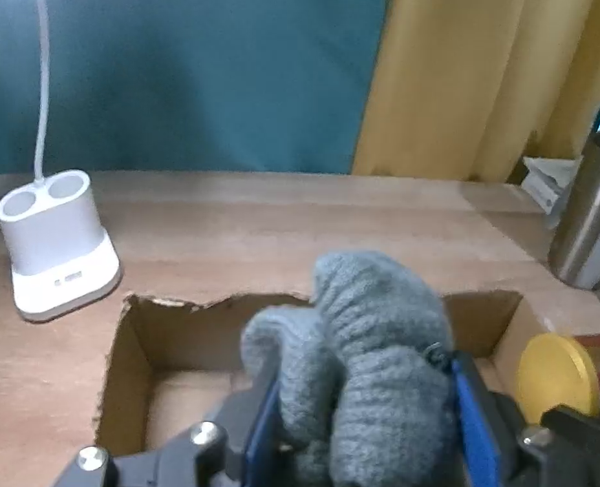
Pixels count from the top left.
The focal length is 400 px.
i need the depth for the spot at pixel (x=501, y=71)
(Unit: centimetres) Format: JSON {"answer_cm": 37.5}
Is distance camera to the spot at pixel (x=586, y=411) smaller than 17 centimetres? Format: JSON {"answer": true}
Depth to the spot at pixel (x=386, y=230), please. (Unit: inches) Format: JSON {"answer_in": 15.8}
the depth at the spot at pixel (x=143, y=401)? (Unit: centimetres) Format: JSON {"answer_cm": 21.3}
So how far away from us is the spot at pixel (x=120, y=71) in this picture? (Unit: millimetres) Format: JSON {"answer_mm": 369}
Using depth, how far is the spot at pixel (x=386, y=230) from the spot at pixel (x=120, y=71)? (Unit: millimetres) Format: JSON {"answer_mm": 337}
